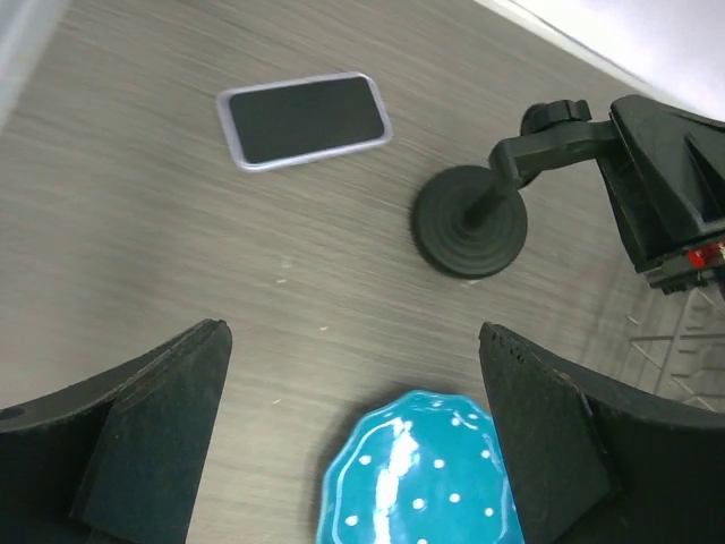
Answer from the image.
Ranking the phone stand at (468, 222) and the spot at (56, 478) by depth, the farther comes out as the phone stand at (468, 222).
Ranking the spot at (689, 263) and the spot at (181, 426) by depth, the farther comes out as the spot at (689, 263).
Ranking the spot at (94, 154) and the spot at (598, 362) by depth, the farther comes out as the spot at (598, 362).
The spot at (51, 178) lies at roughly 34.6 cm from the camera.
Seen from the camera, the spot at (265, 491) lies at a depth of 35.7 cm.
